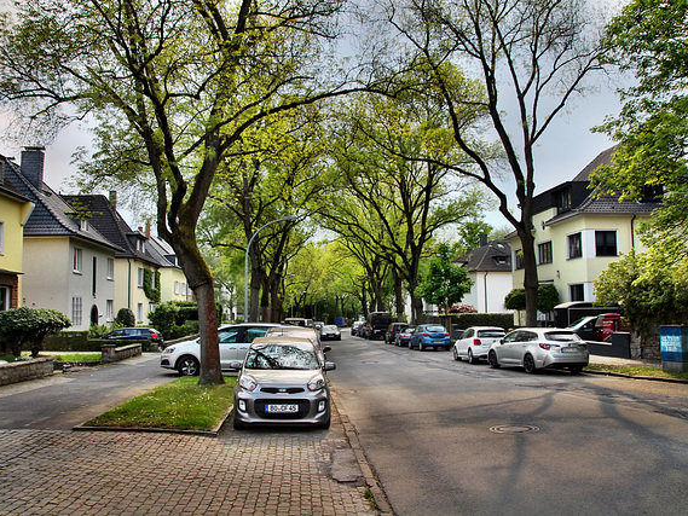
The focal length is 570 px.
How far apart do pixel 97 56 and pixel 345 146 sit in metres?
18.2

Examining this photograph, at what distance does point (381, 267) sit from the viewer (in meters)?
62.5

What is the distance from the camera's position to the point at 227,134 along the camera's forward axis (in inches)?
562

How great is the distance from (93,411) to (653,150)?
14.8 meters

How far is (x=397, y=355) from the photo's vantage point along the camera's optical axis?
93.9ft

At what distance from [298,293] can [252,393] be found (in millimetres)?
68875

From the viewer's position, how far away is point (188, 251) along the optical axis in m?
13.4

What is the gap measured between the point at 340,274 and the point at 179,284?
894 inches

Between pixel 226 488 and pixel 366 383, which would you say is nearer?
pixel 226 488

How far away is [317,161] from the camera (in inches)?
1172

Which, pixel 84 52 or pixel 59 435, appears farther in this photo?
pixel 84 52

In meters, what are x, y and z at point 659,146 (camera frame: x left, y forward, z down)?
(-8.20, 14.93, -2.89)

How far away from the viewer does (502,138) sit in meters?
22.0

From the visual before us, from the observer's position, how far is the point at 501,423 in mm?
9741

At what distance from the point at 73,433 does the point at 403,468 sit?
5.07 meters

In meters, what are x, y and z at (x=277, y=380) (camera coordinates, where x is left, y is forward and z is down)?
(1.11, 9.58, 2.04)

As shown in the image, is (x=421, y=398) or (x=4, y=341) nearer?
(x=421, y=398)

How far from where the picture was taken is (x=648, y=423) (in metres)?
9.41

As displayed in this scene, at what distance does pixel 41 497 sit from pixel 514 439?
244 inches

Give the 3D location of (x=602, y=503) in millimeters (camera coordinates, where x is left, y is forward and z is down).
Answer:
(-2479, 5502, 2351)

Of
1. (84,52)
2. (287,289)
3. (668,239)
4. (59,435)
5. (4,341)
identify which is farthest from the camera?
(287,289)

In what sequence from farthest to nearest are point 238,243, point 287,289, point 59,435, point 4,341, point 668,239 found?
point 287,289 > point 238,243 > point 4,341 > point 668,239 > point 59,435

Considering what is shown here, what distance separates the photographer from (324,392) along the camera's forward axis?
9.65m
